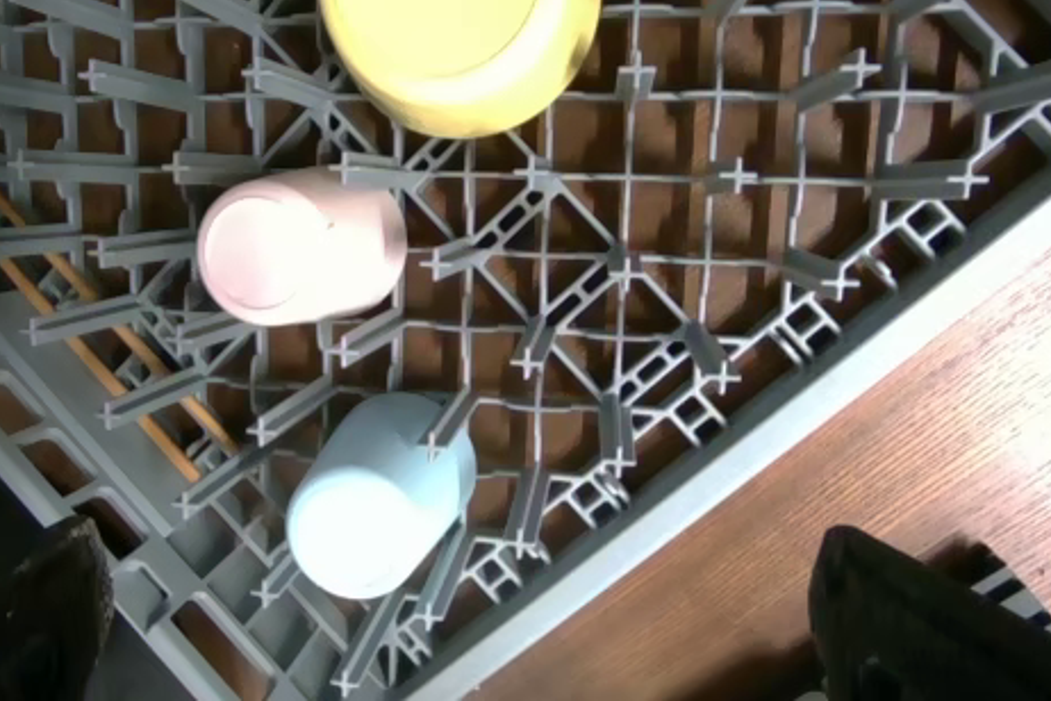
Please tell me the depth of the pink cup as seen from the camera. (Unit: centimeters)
28.8 cm

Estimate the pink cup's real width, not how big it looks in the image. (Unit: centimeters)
6.0 cm

